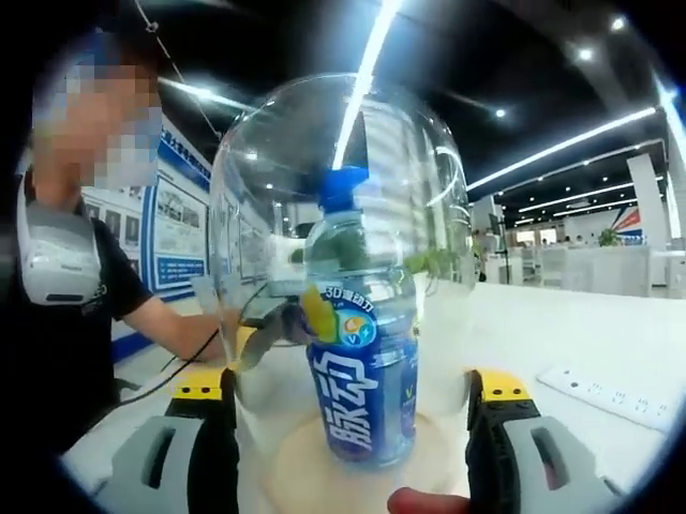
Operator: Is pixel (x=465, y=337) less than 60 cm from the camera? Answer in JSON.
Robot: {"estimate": true}
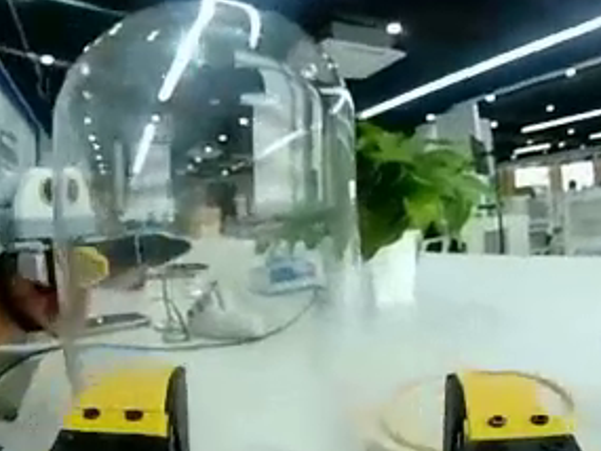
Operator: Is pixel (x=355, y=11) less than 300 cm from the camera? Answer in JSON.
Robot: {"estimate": false}
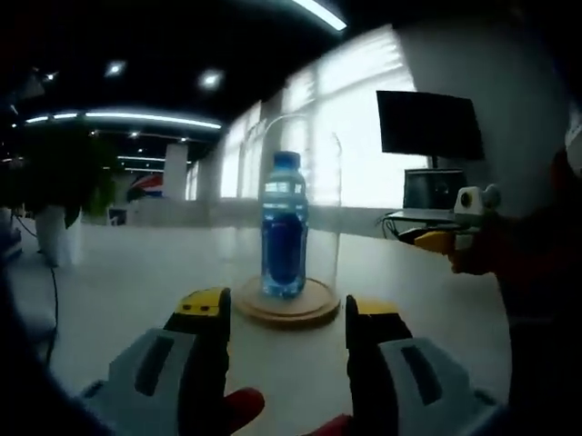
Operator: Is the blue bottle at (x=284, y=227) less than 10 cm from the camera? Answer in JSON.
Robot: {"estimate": false}
